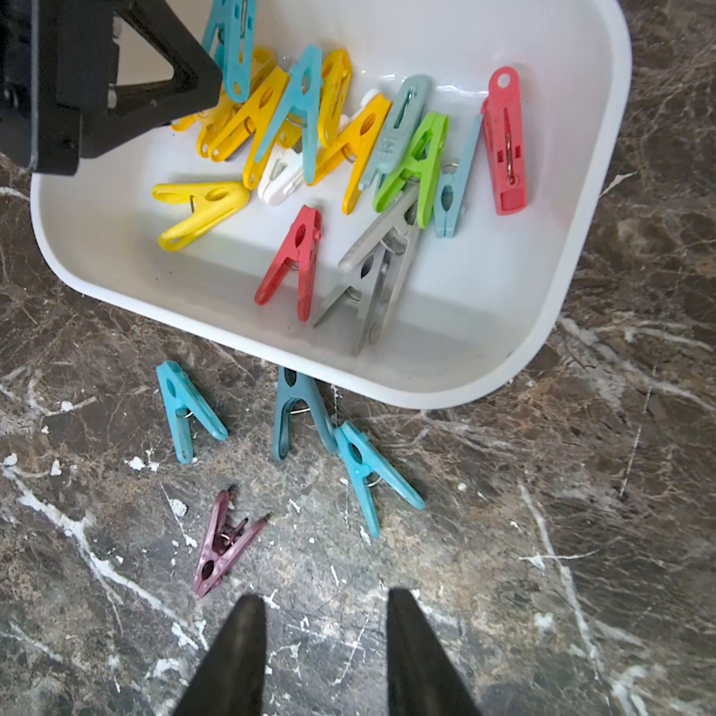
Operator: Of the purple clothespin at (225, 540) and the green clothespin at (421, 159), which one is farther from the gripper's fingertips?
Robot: The green clothespin
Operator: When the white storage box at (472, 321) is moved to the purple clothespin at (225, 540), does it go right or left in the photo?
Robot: Left
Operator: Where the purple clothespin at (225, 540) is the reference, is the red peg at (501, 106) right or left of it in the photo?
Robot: Right
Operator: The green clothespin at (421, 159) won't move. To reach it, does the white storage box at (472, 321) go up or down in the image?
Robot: Up
